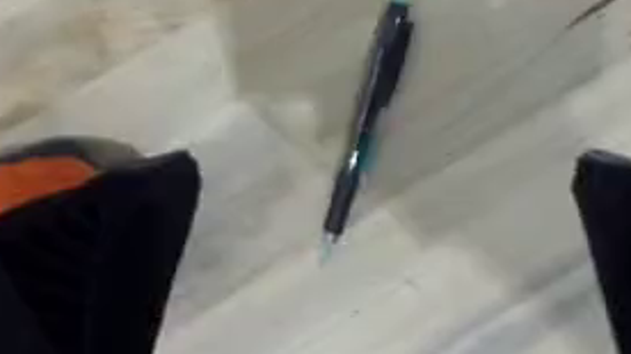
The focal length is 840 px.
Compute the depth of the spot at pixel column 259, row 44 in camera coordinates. 437 mm
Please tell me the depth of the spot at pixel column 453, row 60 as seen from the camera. 439 mm
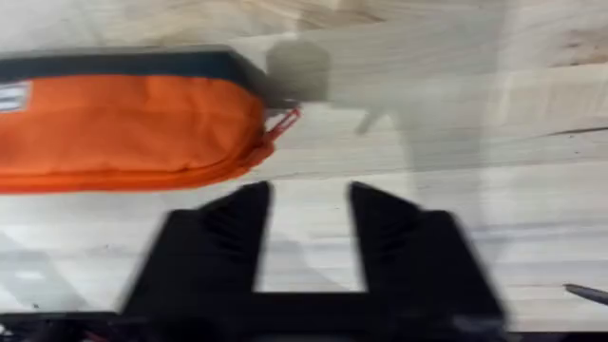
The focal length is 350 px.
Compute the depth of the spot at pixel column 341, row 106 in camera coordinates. 276 mm
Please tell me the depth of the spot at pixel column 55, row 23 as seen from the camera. 244 mm
